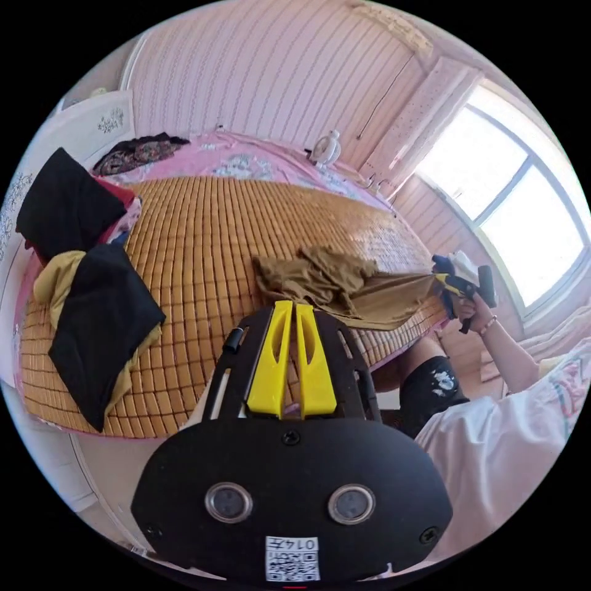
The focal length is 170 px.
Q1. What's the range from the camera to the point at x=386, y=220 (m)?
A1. 1.015 m

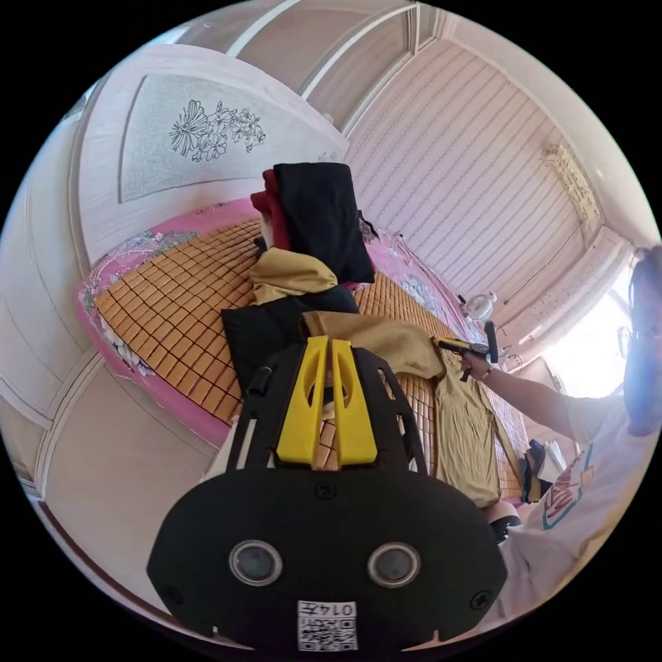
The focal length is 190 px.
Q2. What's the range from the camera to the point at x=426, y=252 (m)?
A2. 1.771 m

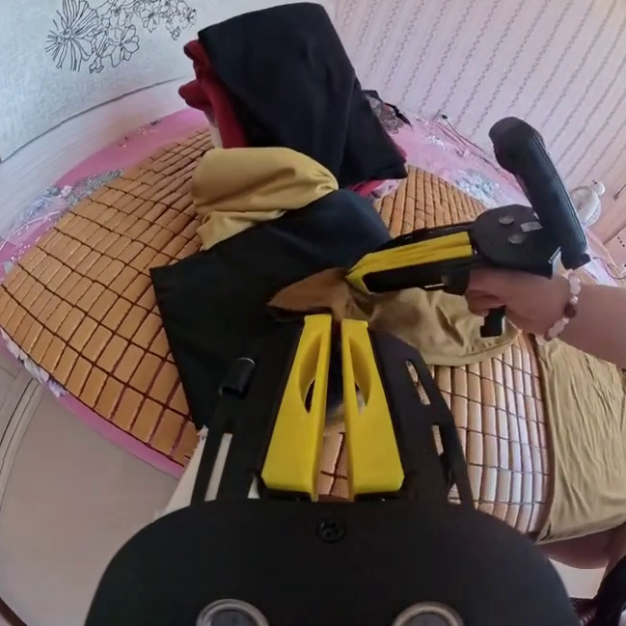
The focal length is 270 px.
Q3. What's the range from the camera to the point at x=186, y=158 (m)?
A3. 0.461 m

